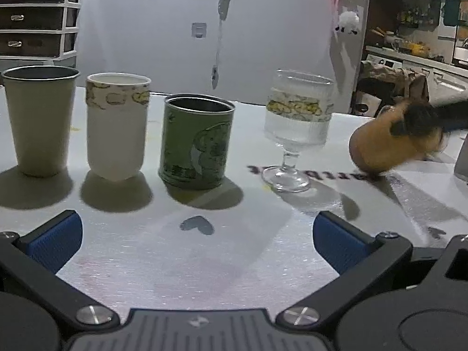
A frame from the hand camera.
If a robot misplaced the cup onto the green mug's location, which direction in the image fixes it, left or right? left
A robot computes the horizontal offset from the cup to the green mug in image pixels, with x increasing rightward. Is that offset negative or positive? positive
